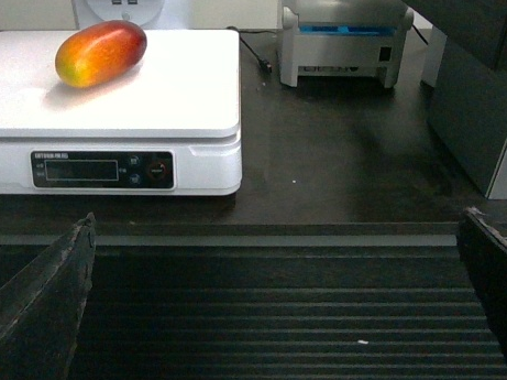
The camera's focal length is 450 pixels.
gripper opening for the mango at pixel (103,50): 0.060m
